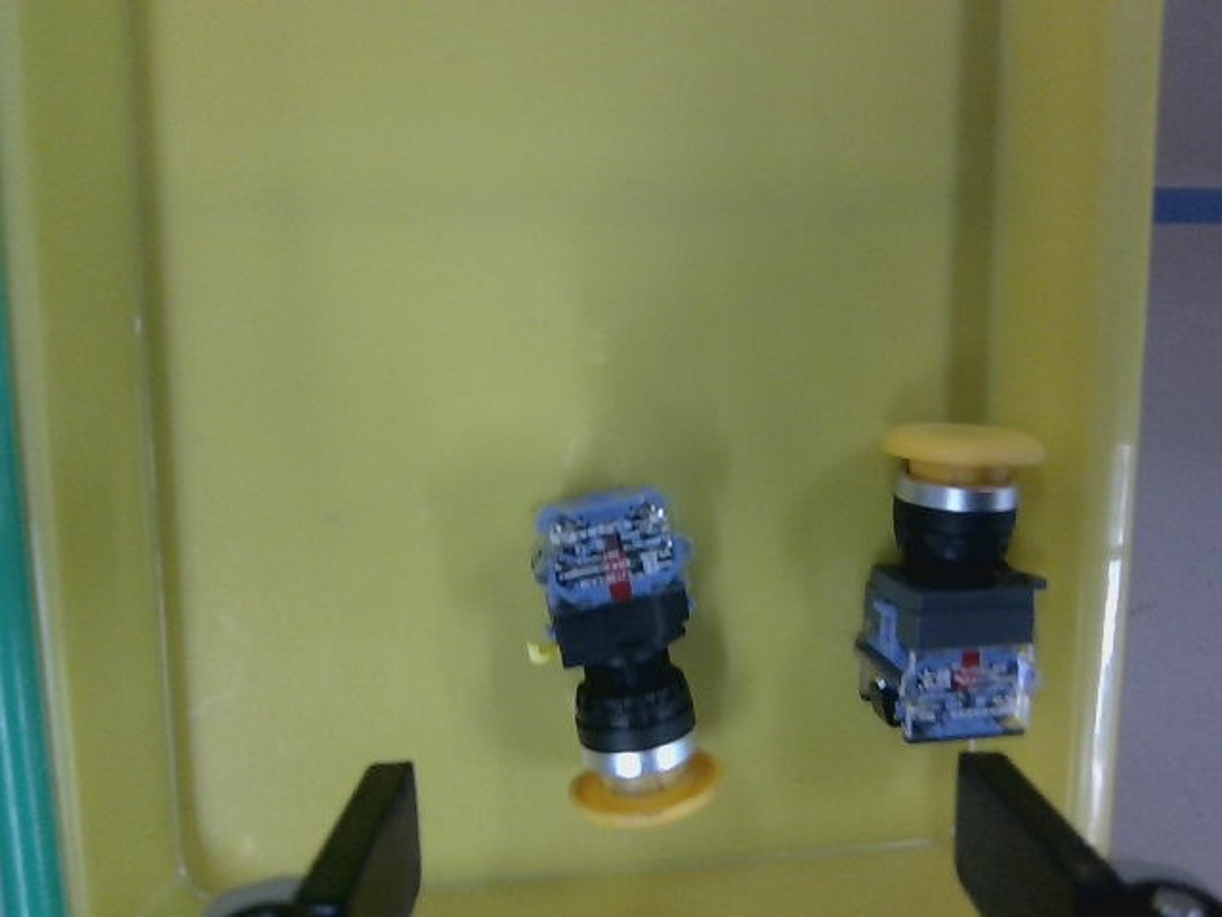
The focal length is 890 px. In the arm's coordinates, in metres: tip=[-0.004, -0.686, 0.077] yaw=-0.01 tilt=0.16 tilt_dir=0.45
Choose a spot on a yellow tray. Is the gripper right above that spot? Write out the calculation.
Yellow tray: at (379, 277)
Where the gripper would land: (635, 696)
Error right in the image ≈ -0.057 m
Error up in the image ≈ 0.100 m
Image right, in the arm's axes = (cos(yaw), sin(yaw)) = (cos(-0.01), sin(-0.01)) = (1.000, -0.010)
Image up, in the arm's axes = (-sin(yaw), cos(yaw)) = (0.010, 1.000)
Move = error right · image right + error up · image up = -0.057 · (1.000, -0.010) + 0.100 · (0.010, 1.000) = (-0.056, 0.101) m
Target = tip + move = (-0.004, -0.686) + (-0.056, 0.101) = (-0.060, -0.585) m
Length of the move = √((-0.056)² + 0.101²) = 0.115 m
Lined up (within 0.02 m)? 0.115 ≥ 0.02, so no
